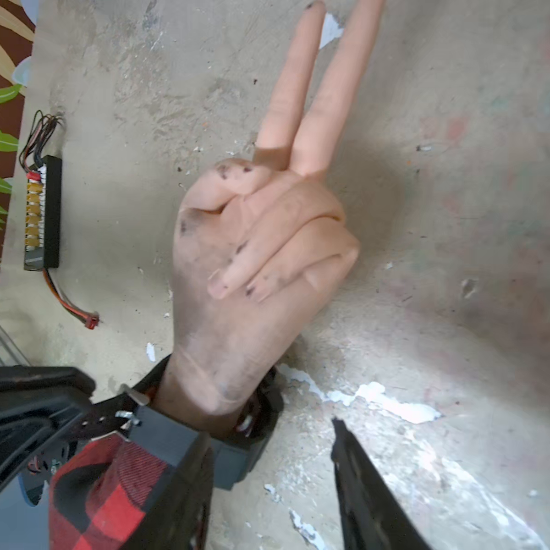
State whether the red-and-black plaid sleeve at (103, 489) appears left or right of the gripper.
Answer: Left!
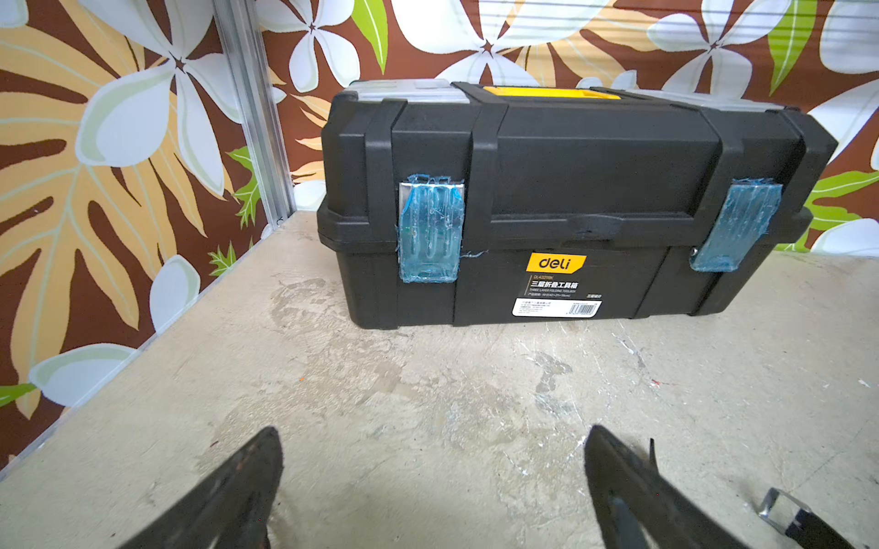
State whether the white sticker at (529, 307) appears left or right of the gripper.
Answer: Right!
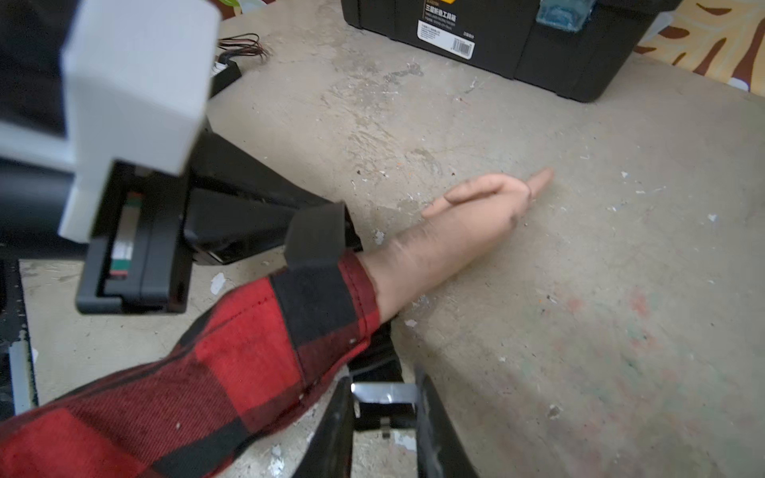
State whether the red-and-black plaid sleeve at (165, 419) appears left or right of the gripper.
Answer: Left!
